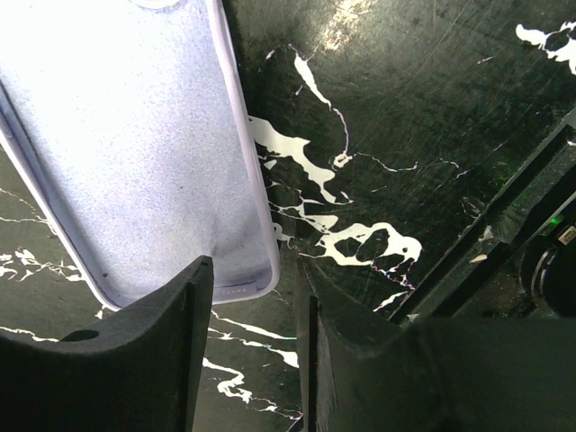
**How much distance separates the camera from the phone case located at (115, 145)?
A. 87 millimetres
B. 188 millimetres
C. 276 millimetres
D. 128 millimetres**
D

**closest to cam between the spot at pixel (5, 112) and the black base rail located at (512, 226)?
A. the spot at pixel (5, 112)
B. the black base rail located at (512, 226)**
A

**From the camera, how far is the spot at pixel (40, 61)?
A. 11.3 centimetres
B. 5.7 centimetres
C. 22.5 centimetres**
A

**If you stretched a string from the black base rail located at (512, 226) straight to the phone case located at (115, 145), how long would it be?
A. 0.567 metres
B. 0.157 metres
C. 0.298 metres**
B

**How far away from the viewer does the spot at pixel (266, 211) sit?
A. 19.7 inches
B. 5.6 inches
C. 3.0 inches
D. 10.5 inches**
B

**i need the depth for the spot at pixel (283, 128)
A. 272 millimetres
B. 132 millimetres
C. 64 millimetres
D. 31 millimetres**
B

